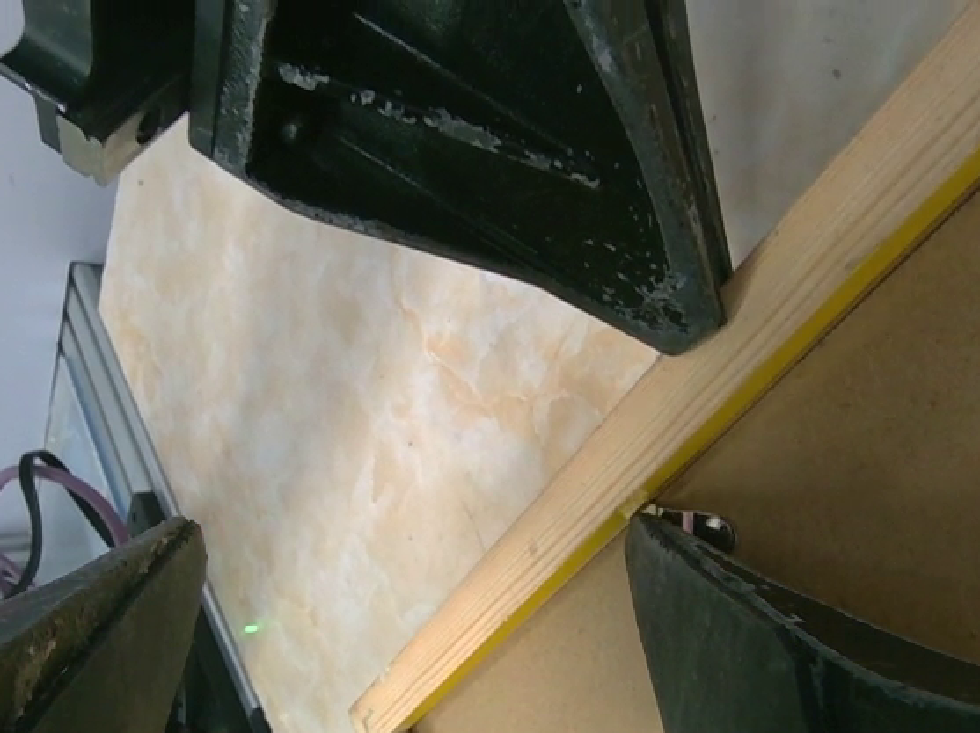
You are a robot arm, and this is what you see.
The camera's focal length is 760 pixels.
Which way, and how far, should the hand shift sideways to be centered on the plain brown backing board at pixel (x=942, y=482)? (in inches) right by 3.0 in
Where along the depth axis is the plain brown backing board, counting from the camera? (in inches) 4.3 in
